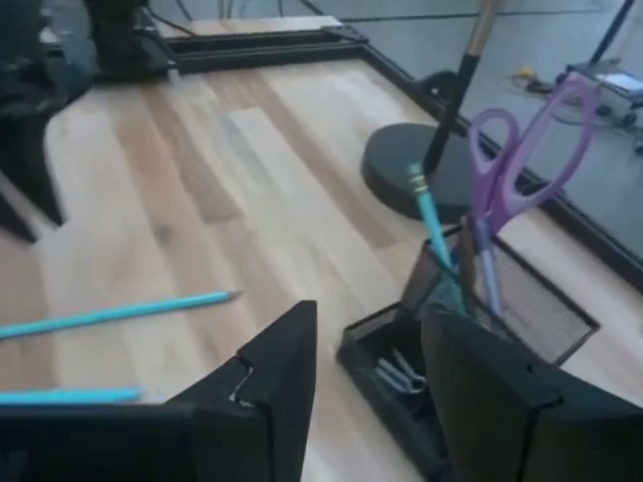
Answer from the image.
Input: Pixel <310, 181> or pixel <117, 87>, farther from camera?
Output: pixel <117, 87>
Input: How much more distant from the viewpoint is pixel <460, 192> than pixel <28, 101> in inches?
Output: 6.7 inches
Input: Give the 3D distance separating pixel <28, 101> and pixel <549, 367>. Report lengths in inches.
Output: 12.6 inches
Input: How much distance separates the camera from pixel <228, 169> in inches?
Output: 18.1 inches
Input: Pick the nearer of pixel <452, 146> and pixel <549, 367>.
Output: pixel <549, 367>
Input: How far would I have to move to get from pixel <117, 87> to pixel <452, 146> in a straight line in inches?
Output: 16.3 inches
